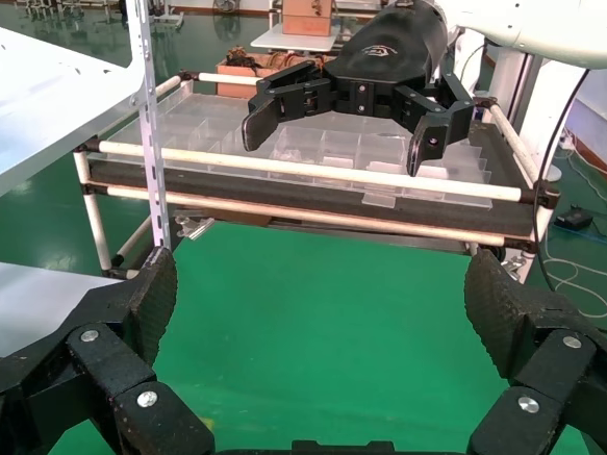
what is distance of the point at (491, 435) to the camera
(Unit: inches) About 3.1 inches
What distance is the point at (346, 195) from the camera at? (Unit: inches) About 41.1 inches
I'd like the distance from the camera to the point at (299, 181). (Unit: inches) About 42.3 inches
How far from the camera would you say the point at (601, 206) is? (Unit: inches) About 103.1 inches
